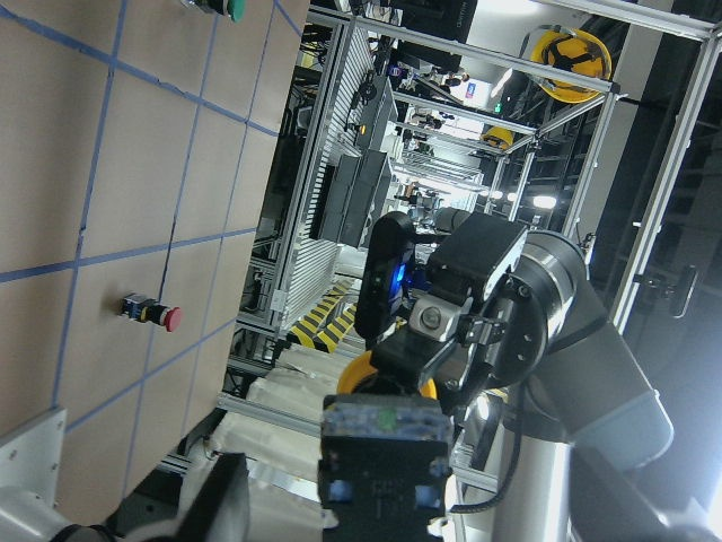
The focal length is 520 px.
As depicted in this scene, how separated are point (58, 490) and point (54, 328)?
0.235 m

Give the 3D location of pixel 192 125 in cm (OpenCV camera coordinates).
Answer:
(-24.0, -20.5, 73.0)

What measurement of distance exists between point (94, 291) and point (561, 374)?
0.514 metres

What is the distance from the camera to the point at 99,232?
591mm

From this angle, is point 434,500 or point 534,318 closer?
point 434,500

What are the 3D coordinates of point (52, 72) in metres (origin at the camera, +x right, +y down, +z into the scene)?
(-0.280, -0.180, 0.468)

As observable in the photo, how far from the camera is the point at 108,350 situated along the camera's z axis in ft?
2.202

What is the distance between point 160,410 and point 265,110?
0.540 metres

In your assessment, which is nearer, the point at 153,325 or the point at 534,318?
the point at 534,318

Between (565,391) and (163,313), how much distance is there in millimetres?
535

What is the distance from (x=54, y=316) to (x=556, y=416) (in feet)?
1.647

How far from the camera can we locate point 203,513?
0.374 ft

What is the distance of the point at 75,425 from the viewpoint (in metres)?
0.644

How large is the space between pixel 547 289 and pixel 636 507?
23.7 cm

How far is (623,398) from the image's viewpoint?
357 mm

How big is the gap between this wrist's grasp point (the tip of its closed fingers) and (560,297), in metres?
0.219

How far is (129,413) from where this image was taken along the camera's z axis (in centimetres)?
76.7

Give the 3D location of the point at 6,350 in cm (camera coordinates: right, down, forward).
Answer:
(-34.3, 7.4, 50.0)

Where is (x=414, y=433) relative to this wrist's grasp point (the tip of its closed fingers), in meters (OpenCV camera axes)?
(0.004, -0.005, 0.012)

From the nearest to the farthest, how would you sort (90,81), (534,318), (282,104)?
(534,318), (90,81), (282,104)

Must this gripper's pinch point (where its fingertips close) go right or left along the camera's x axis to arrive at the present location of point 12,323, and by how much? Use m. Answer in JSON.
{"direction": "left", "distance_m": 0.348}

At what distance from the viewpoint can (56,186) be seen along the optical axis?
0.509m

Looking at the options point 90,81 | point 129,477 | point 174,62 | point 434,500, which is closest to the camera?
point 434,500

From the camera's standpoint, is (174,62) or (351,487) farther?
(174,62)

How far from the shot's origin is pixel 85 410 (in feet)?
2.154

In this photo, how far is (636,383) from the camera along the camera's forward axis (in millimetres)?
356

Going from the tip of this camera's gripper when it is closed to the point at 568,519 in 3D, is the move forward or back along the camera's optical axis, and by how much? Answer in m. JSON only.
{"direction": "forward", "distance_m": 0.210}
